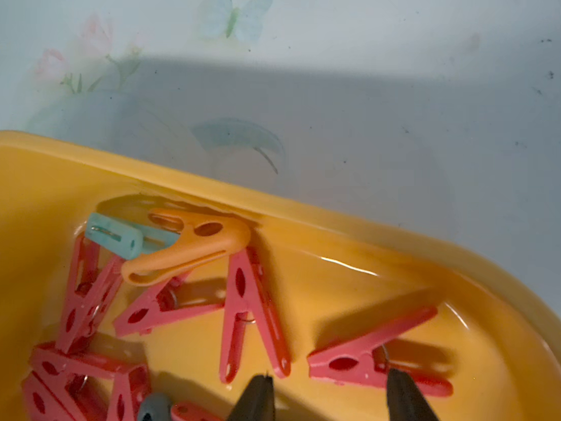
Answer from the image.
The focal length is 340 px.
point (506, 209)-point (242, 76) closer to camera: point (506, 209)
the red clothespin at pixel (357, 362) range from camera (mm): 136
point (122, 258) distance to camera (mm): 180
